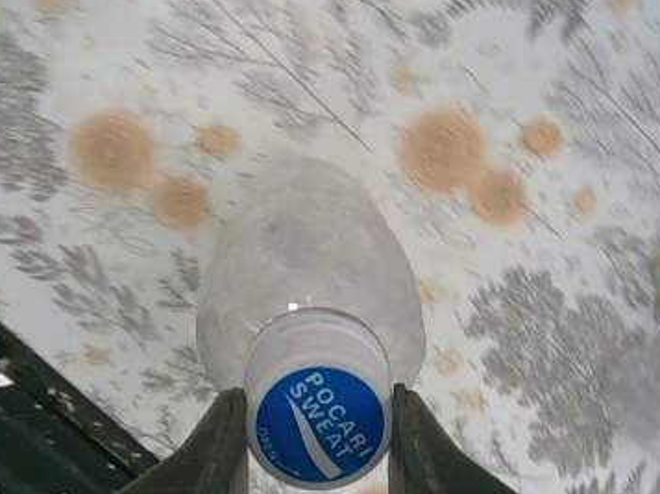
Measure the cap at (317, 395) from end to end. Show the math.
Real size ≈ 3.6 cm
Opposite edges: (317, 309), (317, 489)
Size in the image = 489 - 309 = 180 px
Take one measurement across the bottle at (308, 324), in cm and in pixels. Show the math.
Real size ≈ 5.8 cm
Opposite edges: (211, 379), (409, 268)
Size in the image = √((409 - 211)² + (379 - 268)²) = 227 px
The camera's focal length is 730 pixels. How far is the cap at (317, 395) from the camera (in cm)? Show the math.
Depth = focal length × real size / size in the image = 730 × 3.6 / 180 = 14.6 cm
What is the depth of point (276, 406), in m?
0.135
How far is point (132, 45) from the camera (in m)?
0.359
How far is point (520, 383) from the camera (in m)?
0.432
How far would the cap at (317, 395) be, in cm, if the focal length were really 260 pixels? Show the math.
Depth = focal length × real size / size in the image = 260 × 3.6 / 180 = 5.2 cm
